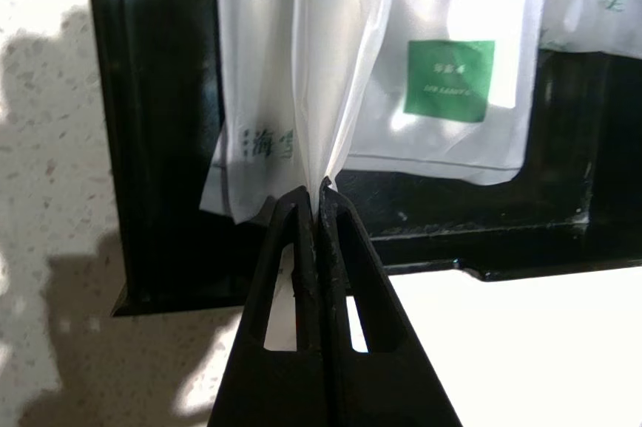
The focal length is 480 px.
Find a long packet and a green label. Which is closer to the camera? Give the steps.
Long packet: pixel (308, 66), depth: about 14.4 cm
Green label: pixel (449, 80), depth: about 17.1 cm
Compare the depths: 14.4 < 17.1
Closer to the camera: long packet
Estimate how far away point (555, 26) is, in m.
0.17
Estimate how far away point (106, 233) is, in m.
0.20
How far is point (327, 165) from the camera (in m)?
0.14
